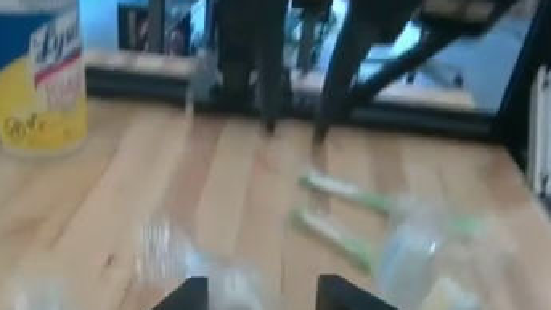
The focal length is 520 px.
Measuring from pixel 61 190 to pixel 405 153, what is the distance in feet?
1.341

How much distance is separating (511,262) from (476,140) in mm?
252

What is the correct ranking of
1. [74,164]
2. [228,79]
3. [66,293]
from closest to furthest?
1. [66,293]
2. [74,164]
3. [228,79]

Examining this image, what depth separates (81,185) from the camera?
1.701 feet

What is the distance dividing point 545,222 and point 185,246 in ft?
1.229

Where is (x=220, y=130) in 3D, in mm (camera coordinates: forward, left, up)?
(665, 71, 30)

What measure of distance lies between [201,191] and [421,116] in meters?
0.340

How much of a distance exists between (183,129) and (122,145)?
0.285 feet

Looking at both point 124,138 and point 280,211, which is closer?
point 280,211

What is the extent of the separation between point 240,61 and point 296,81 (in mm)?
113

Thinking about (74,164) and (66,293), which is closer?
(66,293)

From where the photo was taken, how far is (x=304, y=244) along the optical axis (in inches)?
18.83

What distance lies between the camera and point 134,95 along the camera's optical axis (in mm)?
710

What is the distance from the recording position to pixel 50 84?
1.710 ft

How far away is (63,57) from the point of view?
51.6cm

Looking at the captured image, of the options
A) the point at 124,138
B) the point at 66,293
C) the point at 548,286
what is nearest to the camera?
the point at 66,293

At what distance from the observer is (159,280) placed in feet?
1.352

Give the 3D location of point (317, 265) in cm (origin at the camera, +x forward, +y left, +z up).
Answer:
(45.5, -3.6, -9.7)

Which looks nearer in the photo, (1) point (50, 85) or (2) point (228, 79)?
(1) point (50, 85)

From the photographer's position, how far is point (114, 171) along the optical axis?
552 mm

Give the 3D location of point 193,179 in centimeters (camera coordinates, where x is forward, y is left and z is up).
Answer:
(55.5, 8.9, -2.6)

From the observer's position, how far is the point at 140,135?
0.627 metres

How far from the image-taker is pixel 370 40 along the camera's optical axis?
0.249 meters
